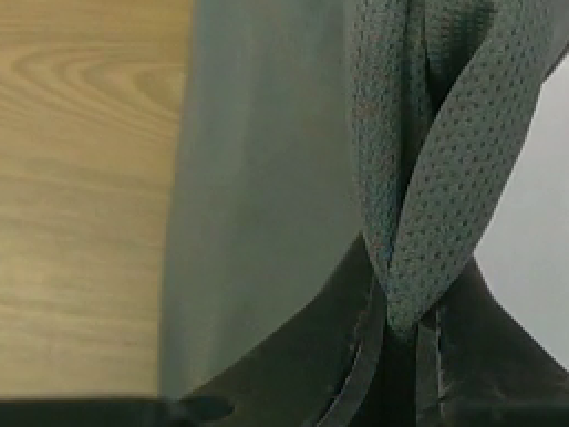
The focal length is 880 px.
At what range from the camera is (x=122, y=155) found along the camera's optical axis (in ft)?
1.199

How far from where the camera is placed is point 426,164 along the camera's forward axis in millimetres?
104

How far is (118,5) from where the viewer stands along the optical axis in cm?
37.3

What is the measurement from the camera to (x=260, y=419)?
7.4cm

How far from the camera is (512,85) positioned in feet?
0.340

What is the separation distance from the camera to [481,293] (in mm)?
108

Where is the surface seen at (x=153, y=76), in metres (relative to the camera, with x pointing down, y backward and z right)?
(-0.057, -0.368, -0.052)

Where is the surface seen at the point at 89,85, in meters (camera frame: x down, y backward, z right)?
(-0.053, -0.370, -0.077)

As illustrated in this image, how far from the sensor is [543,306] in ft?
1.001

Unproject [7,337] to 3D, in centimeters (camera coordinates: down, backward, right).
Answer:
(4.6, -36.0, -10.2)

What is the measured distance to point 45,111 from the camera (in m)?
0.370

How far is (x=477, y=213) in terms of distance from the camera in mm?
106

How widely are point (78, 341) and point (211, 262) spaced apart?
6.2 cm

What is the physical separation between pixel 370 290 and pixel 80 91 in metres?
0.282
